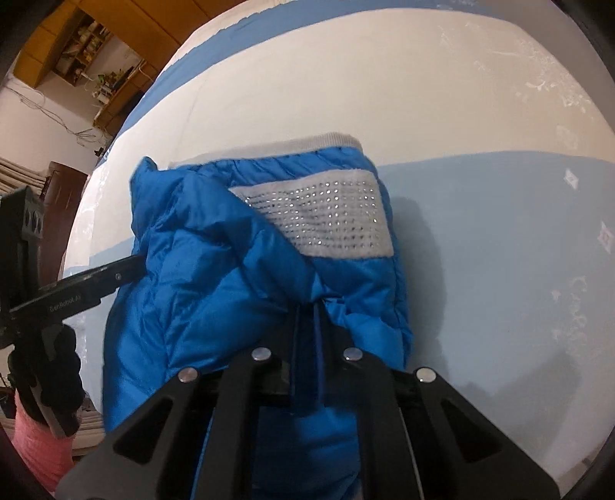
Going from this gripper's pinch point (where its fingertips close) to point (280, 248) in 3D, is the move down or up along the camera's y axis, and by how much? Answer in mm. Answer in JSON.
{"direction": "up", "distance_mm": 39}

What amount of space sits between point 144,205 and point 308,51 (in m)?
0.274

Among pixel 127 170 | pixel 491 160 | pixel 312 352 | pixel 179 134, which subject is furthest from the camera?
pixel 127 170

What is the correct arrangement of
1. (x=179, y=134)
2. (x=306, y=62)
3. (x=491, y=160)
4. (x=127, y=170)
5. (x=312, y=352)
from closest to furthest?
(x=312, y=352), (x=491, y=160), (x=306, y=62), (x=179, y=134), (x=127, y=170)

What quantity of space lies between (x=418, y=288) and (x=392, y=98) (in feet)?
0.533

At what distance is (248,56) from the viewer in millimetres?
277

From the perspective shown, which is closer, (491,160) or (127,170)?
(491,160)

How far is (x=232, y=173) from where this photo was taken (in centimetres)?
12.0

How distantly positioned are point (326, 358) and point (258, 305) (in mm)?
40

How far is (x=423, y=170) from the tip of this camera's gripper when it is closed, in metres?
0.126

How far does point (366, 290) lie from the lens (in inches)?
3.77

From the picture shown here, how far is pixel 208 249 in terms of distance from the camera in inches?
4.18

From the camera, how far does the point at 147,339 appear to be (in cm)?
12.6

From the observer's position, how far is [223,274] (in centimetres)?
10.8

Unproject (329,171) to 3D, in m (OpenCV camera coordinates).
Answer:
(0.011, -0.037, 0.101)

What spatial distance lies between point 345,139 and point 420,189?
0.225 feet

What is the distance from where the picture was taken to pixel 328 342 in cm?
8.6

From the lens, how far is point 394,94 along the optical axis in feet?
0.544

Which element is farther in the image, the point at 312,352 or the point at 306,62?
the point at 306,62

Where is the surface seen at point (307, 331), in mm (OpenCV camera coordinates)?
(1, 36, 106)

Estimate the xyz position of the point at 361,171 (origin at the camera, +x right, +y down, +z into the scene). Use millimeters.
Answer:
(24, -36, 97)

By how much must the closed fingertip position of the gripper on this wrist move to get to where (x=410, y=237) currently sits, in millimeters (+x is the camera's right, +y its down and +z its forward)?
(65, -47, 9)

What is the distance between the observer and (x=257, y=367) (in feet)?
0.232

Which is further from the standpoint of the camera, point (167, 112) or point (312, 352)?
point (167, 112)

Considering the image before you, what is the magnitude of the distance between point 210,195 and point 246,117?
16.7 centimetres

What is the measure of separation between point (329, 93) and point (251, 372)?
23.3 cm

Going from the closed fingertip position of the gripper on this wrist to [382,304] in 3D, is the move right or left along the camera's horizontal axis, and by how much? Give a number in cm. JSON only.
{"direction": "right", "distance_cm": 3.1}
